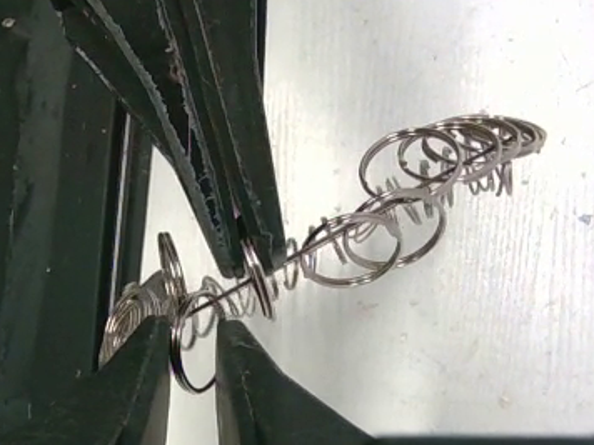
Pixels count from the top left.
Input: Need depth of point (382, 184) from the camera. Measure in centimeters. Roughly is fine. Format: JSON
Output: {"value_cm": 34}
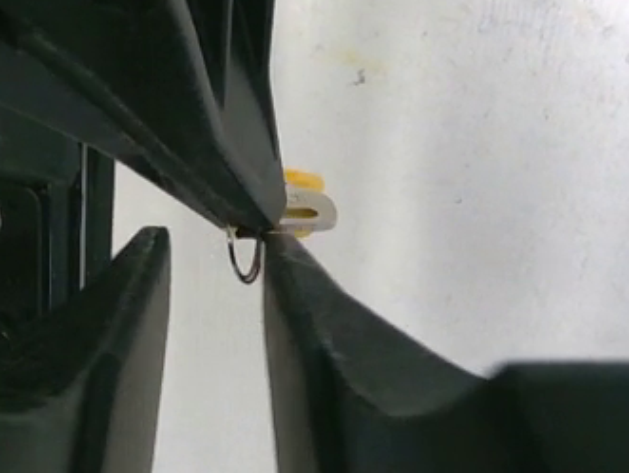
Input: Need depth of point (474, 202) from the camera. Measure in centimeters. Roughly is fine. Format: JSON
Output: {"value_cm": 32}
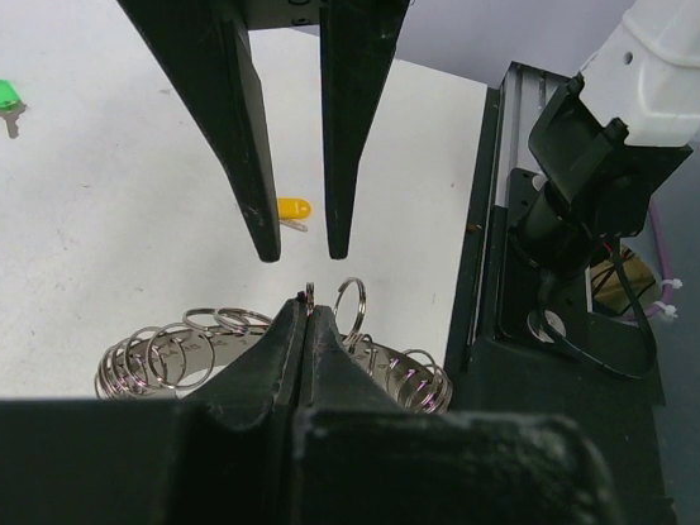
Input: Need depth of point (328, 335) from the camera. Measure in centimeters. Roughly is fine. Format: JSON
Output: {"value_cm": 11}
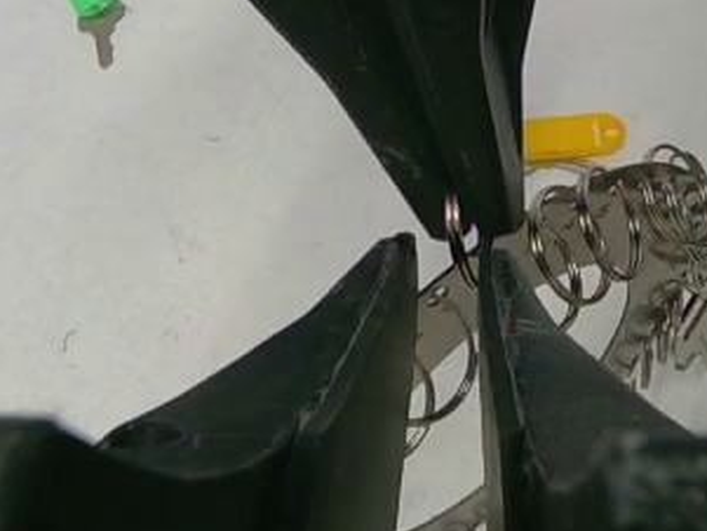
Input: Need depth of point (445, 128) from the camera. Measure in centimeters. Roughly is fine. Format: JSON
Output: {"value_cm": 13}
